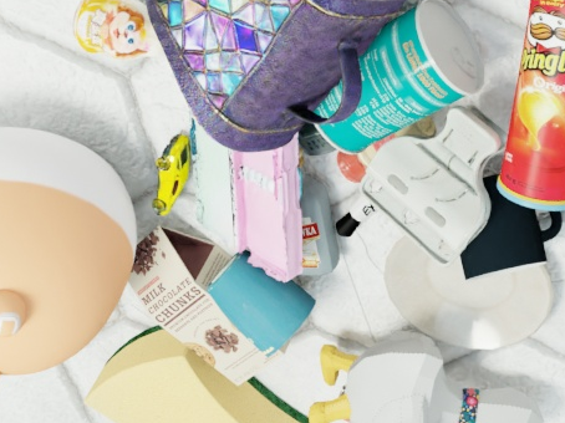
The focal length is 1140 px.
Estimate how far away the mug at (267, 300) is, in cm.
130.4
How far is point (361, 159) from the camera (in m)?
1.16
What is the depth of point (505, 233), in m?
1.12
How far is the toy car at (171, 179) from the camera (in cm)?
127.0
